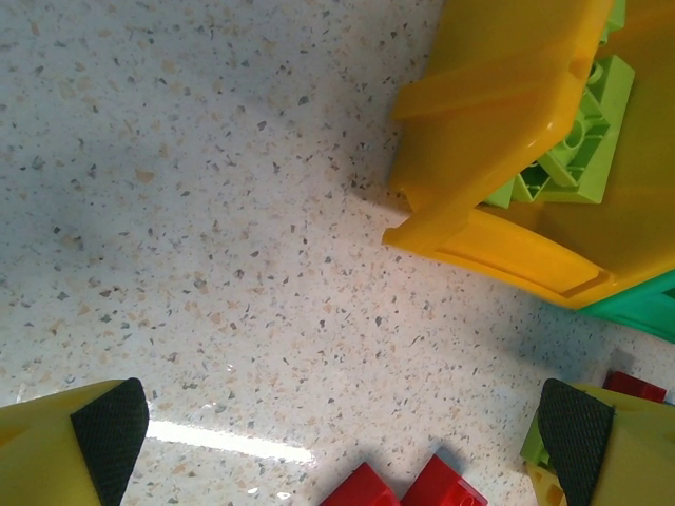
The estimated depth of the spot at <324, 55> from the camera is 15 centimetres.
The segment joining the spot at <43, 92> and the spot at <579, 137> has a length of 20 centimetres.
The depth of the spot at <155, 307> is 14 centimetres.
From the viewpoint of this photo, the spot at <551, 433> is 9 centimetres away.
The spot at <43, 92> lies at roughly 11 centimetres from the camera.
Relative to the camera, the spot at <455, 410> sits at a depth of 22 centimetres.
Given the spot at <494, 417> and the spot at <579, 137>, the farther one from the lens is the spot at <494, 417>.
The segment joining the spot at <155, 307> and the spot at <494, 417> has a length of 19 centimetres.
